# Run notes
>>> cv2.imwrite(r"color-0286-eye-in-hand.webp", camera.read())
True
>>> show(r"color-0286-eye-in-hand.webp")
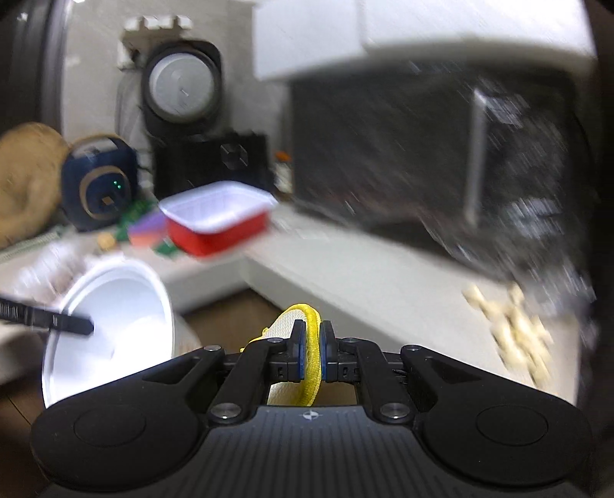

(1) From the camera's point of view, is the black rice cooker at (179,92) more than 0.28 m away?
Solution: yes
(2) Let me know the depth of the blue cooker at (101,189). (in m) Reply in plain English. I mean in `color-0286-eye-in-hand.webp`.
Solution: From the lens, the blue cooker at (101,189) is about 0.505 m away.
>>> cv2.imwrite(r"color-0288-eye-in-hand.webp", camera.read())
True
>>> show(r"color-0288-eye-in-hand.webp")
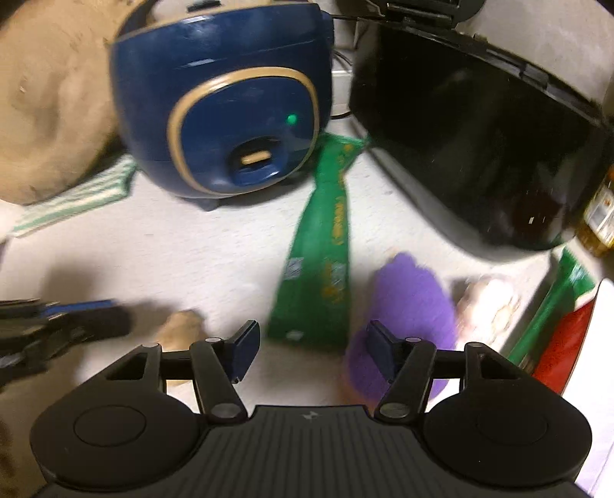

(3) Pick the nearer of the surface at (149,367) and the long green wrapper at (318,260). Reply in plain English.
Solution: Of the surface at (149,367) and the long green wrapper at (318,260), the camera is closer to the surface at (149,367).
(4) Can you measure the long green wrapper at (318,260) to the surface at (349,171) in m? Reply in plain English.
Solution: The actual distance between the long green wrapper at (318,260) and the surface at (349,171) is close to 0.160 m.
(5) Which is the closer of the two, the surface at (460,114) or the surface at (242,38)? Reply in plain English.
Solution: The surface at (460,114) and the surface at (242,38) differ in depth, and the closer of them is the surface at (242,38).
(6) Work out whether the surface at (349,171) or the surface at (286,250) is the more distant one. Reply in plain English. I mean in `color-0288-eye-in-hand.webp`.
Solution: When the surface at (349,171) and the surface at (286,250) are compared by camera distance, the farther is the surface at (349,171).
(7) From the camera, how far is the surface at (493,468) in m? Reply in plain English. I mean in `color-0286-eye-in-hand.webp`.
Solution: Looking through the camera, the surface at (493,468) is about 0.035 m away.
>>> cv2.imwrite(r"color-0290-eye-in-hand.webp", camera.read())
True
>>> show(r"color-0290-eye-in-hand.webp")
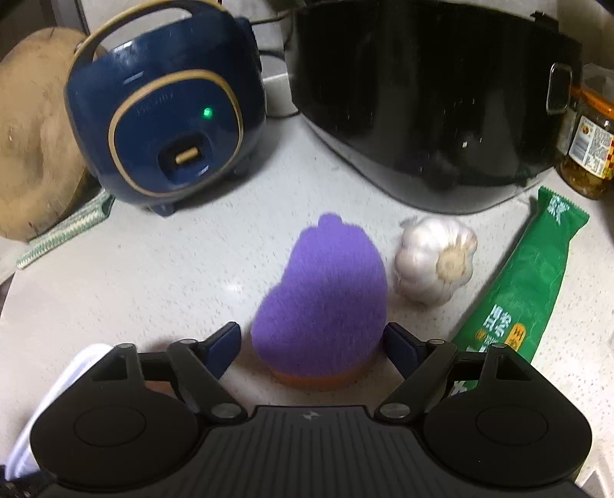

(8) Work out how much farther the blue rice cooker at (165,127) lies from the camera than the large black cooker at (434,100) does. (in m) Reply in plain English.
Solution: The range offset of the blue rice cooker at (165,127) beyond the large black cooker at (434,100) is 0.043 m.
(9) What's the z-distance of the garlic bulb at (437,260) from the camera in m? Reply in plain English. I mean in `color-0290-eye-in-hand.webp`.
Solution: The distance from the camera to the garlic bulb at (437,260) is 0.155 m.
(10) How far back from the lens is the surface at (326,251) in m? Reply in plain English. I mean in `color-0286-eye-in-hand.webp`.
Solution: Looking through the camera, the surface at (326,251) is about 0.427 m away.
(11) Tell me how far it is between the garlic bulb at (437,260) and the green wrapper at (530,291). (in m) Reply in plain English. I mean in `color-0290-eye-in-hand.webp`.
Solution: Taking depth into account, the garlic bulb at (437,260) and the green wrapper at (530,291) are 0.069 m apart.
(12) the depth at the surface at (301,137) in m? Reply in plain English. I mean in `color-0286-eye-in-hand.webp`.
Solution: The camera is separated from the surface at (301,137) by 0.508 m.
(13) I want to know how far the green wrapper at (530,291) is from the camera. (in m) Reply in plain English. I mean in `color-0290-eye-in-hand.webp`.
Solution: The green wrapper at (530,291) sits 0.143 m from the camera.
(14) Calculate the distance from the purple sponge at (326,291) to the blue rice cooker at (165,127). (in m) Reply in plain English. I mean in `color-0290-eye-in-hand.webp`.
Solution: The distance of the purple sponge at (326,291) from the blue rice cooker at (165,127) is about 0.186 m.
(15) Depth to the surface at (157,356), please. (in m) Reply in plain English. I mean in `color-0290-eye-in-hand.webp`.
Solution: The camera is separated from the surface at (157,356) by 0.080 m.
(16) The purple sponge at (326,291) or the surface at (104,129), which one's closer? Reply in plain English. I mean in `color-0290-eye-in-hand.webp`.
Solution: Of the surface at (104,129) and the purple sponge at (326,291), nearest the camera position is the purple sponge at (326,291).
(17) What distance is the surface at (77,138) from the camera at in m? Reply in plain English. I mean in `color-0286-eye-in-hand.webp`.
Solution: The photo places the surface at (77,138) at a depth of 0.586 m.
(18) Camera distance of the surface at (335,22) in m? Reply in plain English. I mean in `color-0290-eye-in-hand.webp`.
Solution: The z-distance from the camera to the surface at (335,22) is 0.172 m.
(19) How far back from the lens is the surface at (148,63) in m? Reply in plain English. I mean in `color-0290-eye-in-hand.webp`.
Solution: The surface at (148,63) sits 0.163 m from the camera.
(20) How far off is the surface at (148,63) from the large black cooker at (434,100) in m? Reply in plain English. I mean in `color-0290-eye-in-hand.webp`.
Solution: The large black cooker at (434,100) and the surface at (148,63) sit about 0.218 m from each other.
